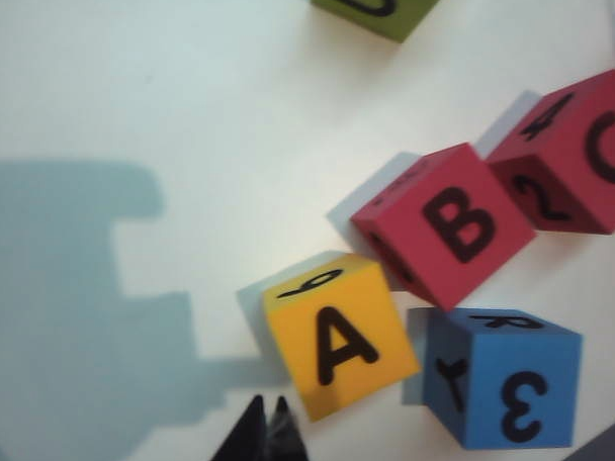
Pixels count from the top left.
**Question:** What is the depth value of point (529, 193)?
**Answer:** Its depth is about 0.222m.

**Question:** Hey, which is nearer the camera, point (433, 207) or point (220, 410)?
**Answer:** It looks like point (433, 207) is nearer.

**Question:** How far off is point (529, 193) from the blue block at (502, 391)?
**Answer:** Somewhere around 0.094m.

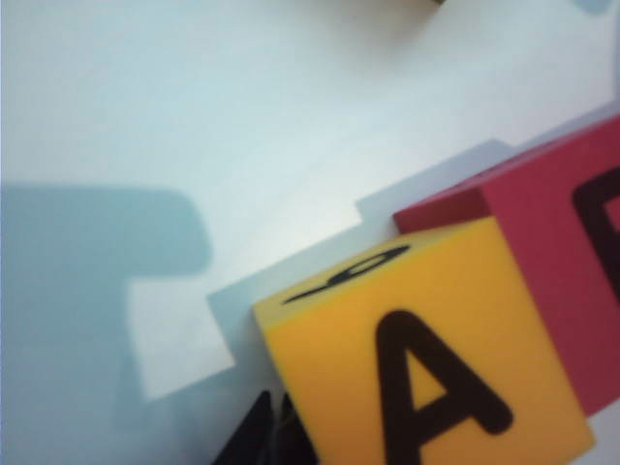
**Question:** What is the depth value of the yellow-orange cube at (426, 373)?
**Answer:** Its depth is about 0.081m.

**Question:** Hey, which is nearer the camera, point (517, 294) or point (17, 357)?
**Answer:** It looks like point (517, 294) is nearer.

**Question:** How far off is the yellow-orange cube at (426, 373) from point (152, 190)?
**Answer:** Somewhere around 0.086m.

